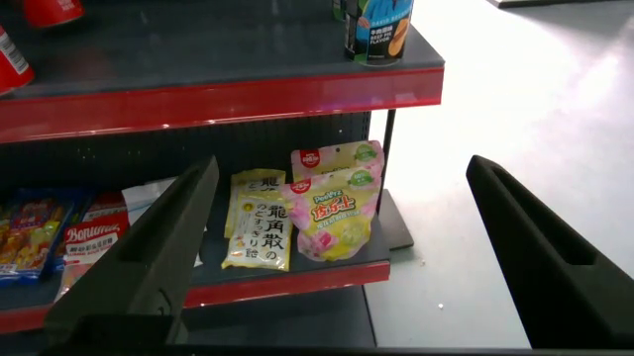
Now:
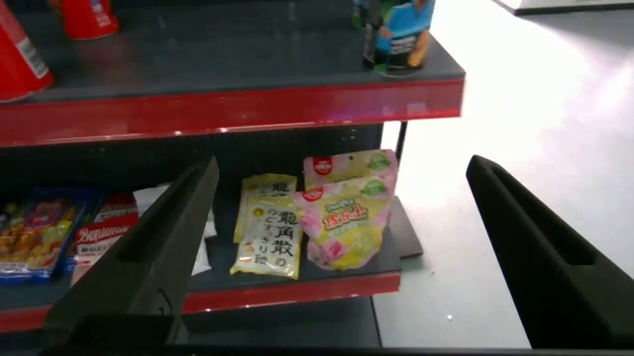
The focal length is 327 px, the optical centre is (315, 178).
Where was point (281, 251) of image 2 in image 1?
[272, 244]
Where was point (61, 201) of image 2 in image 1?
[48, 201]
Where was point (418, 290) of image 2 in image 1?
[408, 279]
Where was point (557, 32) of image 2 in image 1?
[541, 24]
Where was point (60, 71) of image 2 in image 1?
[40, 67]
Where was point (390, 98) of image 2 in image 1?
[372, 87]
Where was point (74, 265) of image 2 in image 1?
[64, 265]
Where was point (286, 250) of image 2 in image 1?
[277, 243]
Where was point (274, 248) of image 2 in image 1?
[265, 242]
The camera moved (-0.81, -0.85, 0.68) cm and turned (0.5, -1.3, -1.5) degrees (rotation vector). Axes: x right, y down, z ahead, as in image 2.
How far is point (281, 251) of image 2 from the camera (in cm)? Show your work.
In image 1: (272, 244)
Lens distortion: small
With the camera's turn undone = (272, 244) rotated by (-0.5, 1.3, 1.5) degrees = (278, 246)
Shift in y = 246 - 251 = -5 px, too small to triangulate
Depth: about 66.5 cm
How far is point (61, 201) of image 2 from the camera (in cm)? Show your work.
In image 1: (48, 201)
Lens distortion: small
With the camera's turn undone = (48, 201) rotated by (-0.5, 1.3, 1.5) degrees = (59, 197)
Shift in y = 197 - 201 = -4 px, too small to triangulate
Depth: about 73.5 cm
